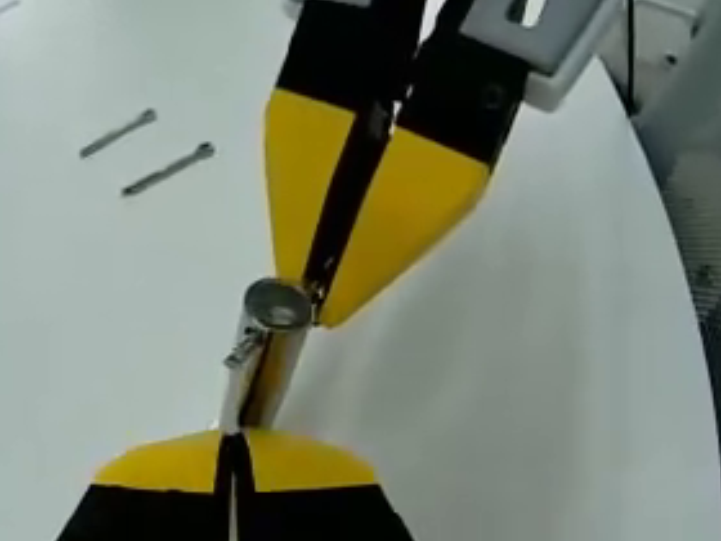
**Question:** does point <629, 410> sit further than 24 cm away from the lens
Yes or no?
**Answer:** No

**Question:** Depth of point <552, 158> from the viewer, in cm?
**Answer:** Approximately 29.1 cm

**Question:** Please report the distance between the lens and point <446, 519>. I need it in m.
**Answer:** Approximately 0.140 m

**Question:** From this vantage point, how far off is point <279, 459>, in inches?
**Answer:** Approximately 3.9 in

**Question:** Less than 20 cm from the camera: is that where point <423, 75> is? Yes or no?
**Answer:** Yes

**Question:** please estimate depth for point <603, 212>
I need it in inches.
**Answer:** Approximately 10.2 in

